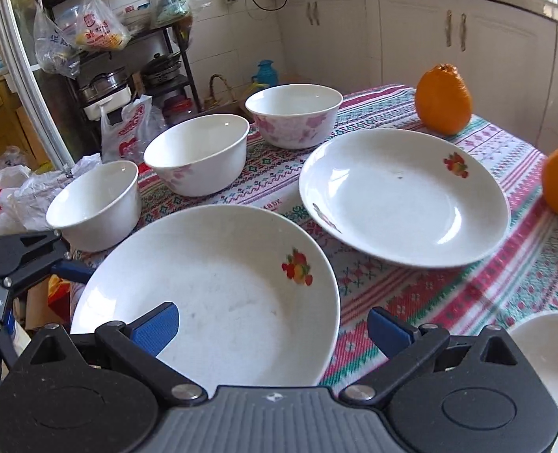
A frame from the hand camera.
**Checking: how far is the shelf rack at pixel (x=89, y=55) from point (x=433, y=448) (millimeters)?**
1498

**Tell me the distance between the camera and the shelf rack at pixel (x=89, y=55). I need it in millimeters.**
944

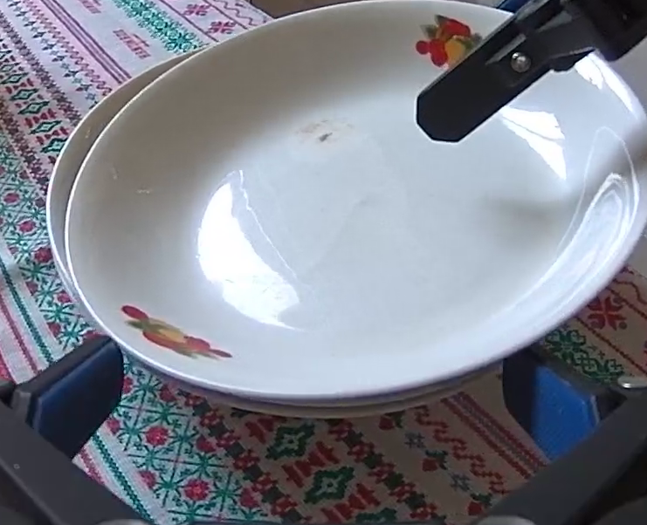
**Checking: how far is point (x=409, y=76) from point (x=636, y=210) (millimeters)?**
113

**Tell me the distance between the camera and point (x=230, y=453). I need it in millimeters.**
187

